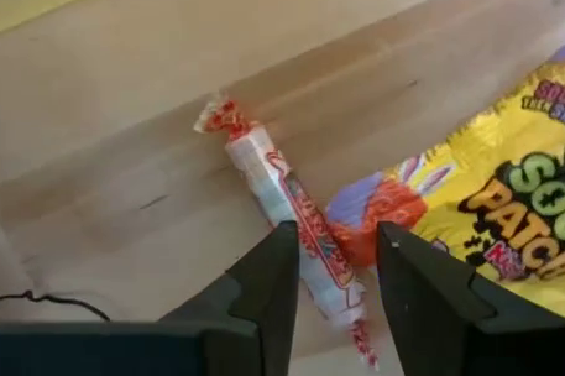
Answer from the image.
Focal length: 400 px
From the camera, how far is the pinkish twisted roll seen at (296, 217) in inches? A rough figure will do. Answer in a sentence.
In this image, the depth of the pinkish twisted roll seen at (296, 217) is roughly 4 inches.
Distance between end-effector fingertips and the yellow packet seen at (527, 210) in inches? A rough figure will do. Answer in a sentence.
The straight-line distance between the gripper tips and the yellow packet seen at (527, 210) is 2 inches.
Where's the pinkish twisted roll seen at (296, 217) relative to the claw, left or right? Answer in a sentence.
Relative to the end effector, the pinkish twisted roll seen at (296, 217) falls on the left.
